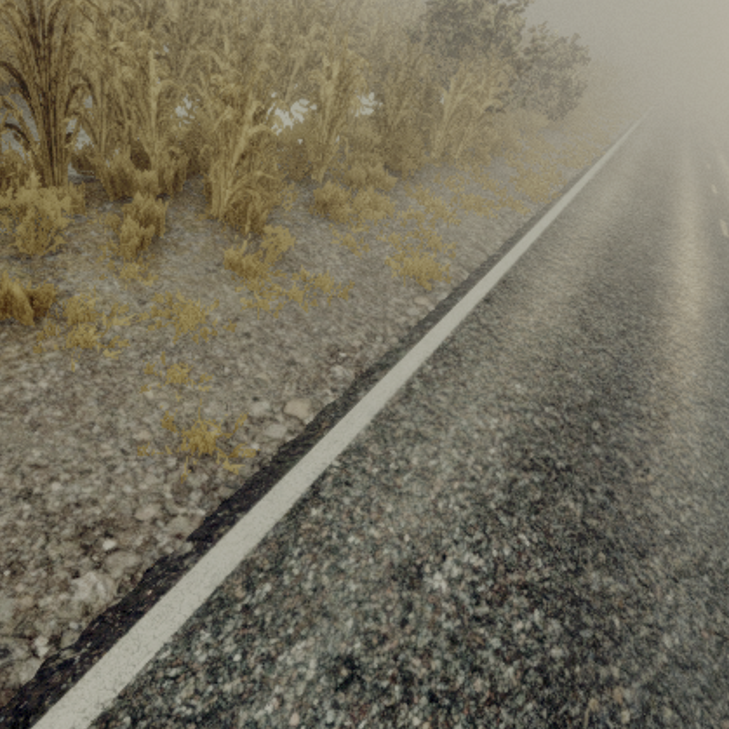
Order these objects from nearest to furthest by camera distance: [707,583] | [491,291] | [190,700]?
[190,700]
[707,583]
[491,291]

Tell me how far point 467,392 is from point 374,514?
1.63 metres

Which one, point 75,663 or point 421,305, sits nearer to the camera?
point 75,663

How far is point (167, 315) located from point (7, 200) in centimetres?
138

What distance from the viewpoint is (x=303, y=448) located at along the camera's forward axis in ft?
12.6

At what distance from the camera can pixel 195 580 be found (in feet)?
9.62

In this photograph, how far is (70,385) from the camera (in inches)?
149

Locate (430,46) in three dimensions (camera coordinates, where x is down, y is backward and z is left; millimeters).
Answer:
(-7957, -13354, -1671)

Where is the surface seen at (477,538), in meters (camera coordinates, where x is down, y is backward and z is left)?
(1.10, -3.56, -0.74)

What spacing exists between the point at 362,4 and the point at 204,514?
15226 millimetres

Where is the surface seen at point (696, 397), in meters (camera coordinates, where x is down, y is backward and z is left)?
(0.36, -5.86, -3.70)

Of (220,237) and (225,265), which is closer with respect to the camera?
(225,265)

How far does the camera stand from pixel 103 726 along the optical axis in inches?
94.3

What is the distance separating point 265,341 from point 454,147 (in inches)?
298

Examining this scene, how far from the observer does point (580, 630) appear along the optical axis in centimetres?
324

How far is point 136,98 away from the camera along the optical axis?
5929 mm

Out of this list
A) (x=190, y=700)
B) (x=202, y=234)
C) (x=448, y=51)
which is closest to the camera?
(x=190, y=700)

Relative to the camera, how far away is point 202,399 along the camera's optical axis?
404 cm

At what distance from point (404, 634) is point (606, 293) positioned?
5950 millimetres

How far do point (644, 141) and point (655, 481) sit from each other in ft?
71.0

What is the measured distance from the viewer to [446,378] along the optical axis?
4.81 meters

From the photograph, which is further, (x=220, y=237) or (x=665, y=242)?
(x=665, y=242)

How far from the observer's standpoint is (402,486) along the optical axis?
3738 millimetres
